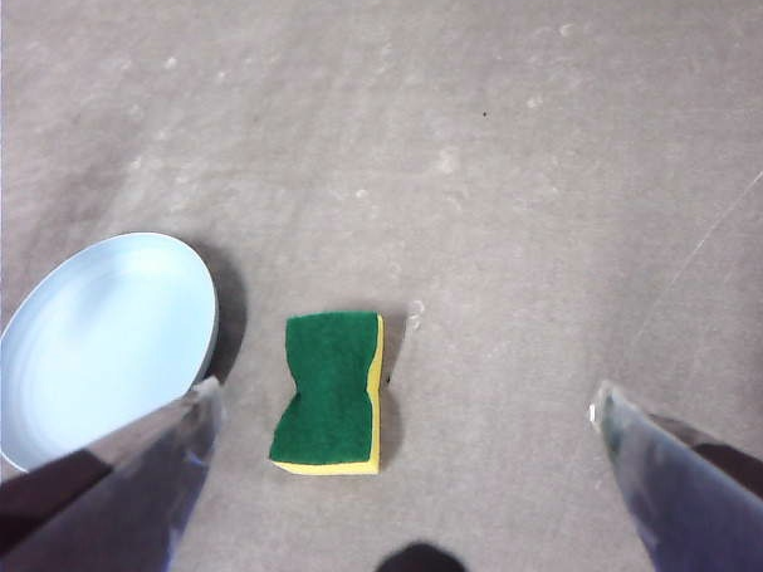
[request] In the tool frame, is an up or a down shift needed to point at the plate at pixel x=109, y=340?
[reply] Move down.
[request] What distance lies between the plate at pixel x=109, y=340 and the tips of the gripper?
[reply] That's about 40.8 cm.
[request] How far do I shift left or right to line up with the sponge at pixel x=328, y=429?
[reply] About 5.1 cm left.
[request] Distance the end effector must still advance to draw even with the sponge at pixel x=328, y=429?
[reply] 17.7 cm ahead.
